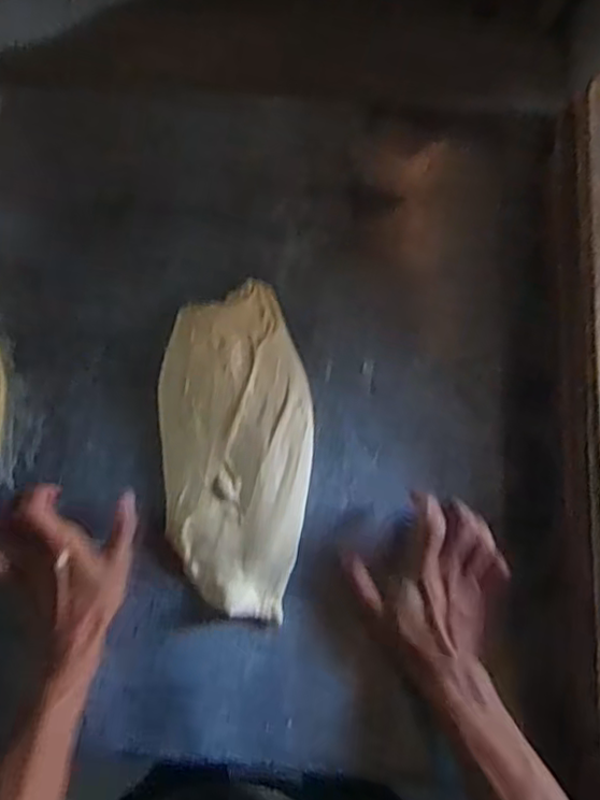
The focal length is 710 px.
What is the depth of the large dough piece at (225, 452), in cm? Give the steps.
Endpoints: (241, 284), (239, 618)
Physical size ≈ 29.4 cm
Size in the image = √((241 - 239)² + (618 - 284)²) = 334 px
Distance from the camera = focal length · physical size / size in the image = 710 · 29.4 / 334 = 62.5 cm
